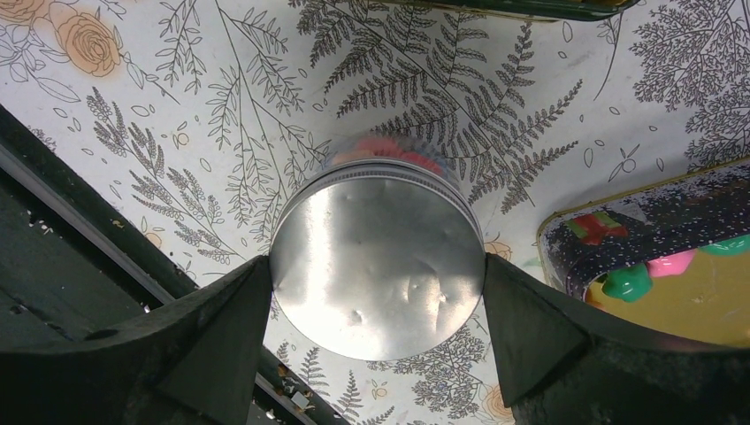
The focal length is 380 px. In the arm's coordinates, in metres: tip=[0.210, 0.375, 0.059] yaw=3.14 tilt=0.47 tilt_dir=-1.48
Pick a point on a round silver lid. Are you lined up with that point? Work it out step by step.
Round silver lid: pixel (378, 252)
Going straight down, the gripper lands at: (376, 263)
Gap right in the picture: about 0.001 m
Gap up in the picture: about 0.012 m
Picture right, in the arm's axes = (cos(yaw), sin(yaw)) = (cos(3.14), sin(3.14)) = (-1.000, 0.002)
Picture up, in the arm's axes = (-sin(yaw), cos(yaw)) = (-0.002, -1.000)
Move = gap right * picture right + gap up * picture up = 0.001 * (-1.000, 0.002) + 0.012 * (-0.002, -1.000) = (-0.001, -0.012) m
New position = tip + move = (0.210, 0.375) + (-0.001, -0.012) = (0.209, 0.363) m
Distance to move = sqrt((-0.001)^2 + (-0.012)^2) = 0.012 m
Lined up (within 0.02 m)? 0.012 < 0.02, so yes
